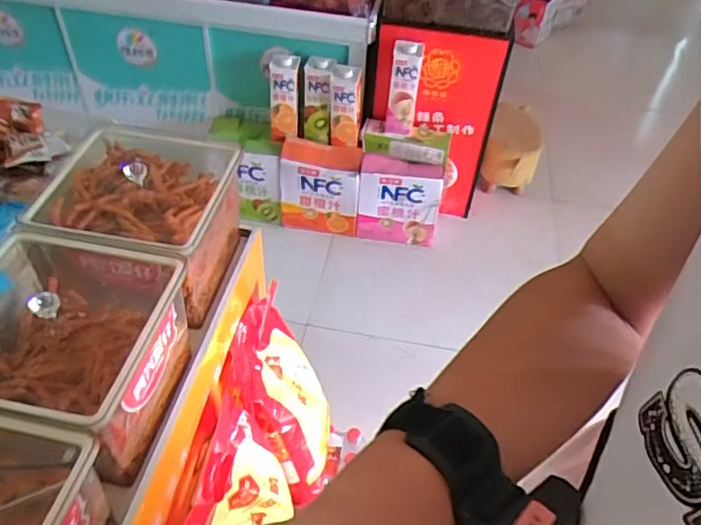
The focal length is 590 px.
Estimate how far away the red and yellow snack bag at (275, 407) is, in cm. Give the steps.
Edges: (241, 315), (321, 489)
Actual size ≈ 36.7 cm
Size in pixels = √((321 − 241)² + (489 − 315)²) = 192 px
Distance from the camera = focal length × actual size / size in pixels = 590 × 36.7 / 192 = 112.8 cm
